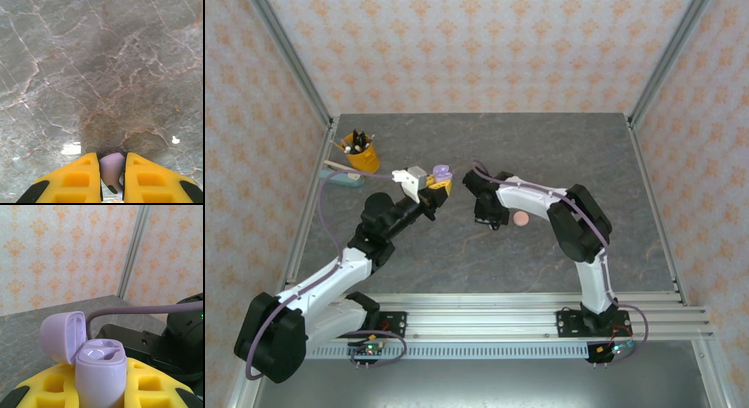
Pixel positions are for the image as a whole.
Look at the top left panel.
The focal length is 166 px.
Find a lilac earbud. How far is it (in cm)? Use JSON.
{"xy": [112, 166], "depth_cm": 8.8}
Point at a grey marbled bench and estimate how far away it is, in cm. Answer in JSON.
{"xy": [103, 63], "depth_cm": 7.9}
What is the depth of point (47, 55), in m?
0.08
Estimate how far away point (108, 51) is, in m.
0.08
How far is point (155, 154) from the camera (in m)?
0.09
